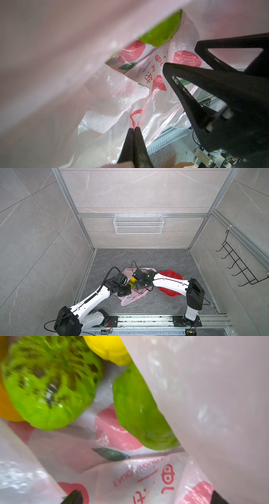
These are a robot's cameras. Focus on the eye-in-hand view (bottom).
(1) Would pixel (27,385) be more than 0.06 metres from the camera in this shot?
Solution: yes
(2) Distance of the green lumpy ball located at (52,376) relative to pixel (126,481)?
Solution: Somewhere around 0.102 metres.
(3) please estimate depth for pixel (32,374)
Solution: Around 0.120 metres.
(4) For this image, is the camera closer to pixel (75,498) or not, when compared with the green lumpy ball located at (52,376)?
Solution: yes
